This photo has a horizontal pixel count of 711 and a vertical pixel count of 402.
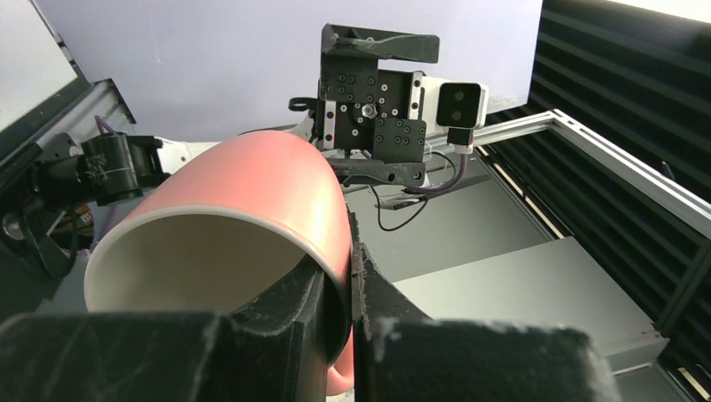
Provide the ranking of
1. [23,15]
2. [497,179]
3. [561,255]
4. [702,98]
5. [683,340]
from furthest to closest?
[497,179], [561,255], [683,340], [702,98], [23,15]

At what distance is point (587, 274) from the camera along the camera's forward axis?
2.86 m

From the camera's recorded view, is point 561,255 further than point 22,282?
Yes

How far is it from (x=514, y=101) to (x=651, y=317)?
2.56 metres

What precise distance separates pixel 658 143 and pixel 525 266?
1262 millimetres

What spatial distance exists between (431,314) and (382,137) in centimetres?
265.5

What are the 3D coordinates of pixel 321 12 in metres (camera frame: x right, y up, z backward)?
(-0.066, 0.359, -0.708)

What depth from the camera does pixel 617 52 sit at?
2216 mm

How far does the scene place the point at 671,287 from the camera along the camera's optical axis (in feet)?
7.96

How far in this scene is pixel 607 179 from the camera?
8.813 feet

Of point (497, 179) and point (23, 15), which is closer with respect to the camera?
point (23, 15)

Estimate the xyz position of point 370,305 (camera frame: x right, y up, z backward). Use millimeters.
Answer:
(3, -23, -81)

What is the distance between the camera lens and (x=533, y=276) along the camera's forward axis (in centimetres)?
290.3

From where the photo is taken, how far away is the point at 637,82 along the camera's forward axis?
6.961 ft

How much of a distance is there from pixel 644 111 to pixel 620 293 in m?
1.37

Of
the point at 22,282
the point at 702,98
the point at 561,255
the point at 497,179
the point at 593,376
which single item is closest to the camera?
the point at 593,376

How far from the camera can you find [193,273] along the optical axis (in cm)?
15.5

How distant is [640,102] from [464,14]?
201.3 centimetres

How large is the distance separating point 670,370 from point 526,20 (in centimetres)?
293.7

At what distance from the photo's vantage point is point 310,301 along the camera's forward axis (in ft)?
0.27

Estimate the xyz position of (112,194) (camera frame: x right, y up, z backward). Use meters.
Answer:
(-0.292, 0.008, -0.443)

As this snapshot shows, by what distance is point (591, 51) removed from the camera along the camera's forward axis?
7.844 ft

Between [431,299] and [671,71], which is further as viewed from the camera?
[431,299]
